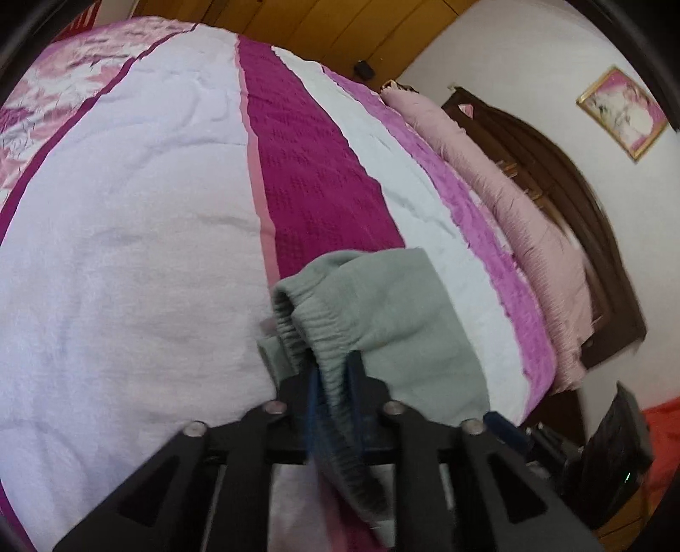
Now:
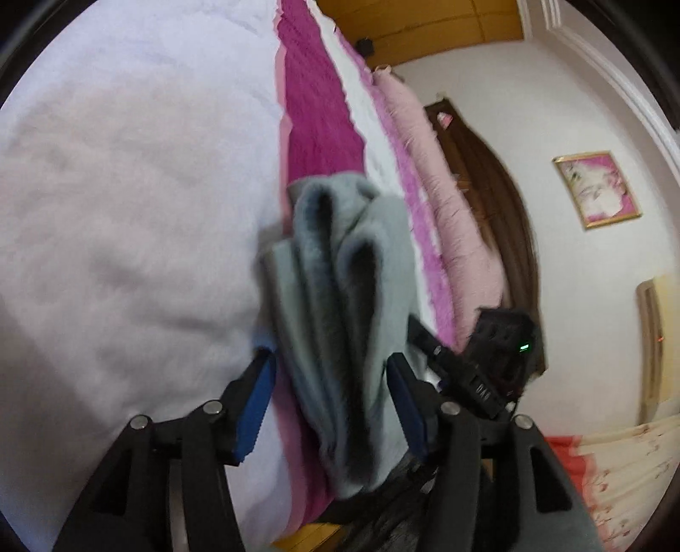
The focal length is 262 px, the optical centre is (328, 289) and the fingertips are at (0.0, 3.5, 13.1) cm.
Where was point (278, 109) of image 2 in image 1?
[256, 219]
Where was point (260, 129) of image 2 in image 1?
[239, 254]
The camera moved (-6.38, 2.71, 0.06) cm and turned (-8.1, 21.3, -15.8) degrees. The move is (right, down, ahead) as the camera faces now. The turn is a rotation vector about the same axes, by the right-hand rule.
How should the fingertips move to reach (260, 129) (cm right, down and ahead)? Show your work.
Same point in image 1: (239, 254)
Lens distortion: large, but it has little effect on this depth
Corrected for the turn = (239, 254) rotated by (8.1, -21.3, 15.8) degrees = (126, 157)
Parallax in x = 126 − 260 = -134 px
Pixels from centre = 126 − 328 = -202 px
Depth = (focal length × move right − pixels from centre × move ahead) / parallax = (262 × (-6.38) − (-202) × 0.06) / (-134) = (-1671.56 − (-12.12)) / (-134) = -1659.44 / (-134) = 12.4 cm
Right of the camera ≈ -3.9 cm
Down from the camera ≈ -9.1 cm
From the fingertips = (right, down, depth) − fingertips = (-3.9, -9.1, 12.4) − (0.0, 3.5, 13.1) = (-3.9, -12.6, -0.7) cm
Between the fingers? no
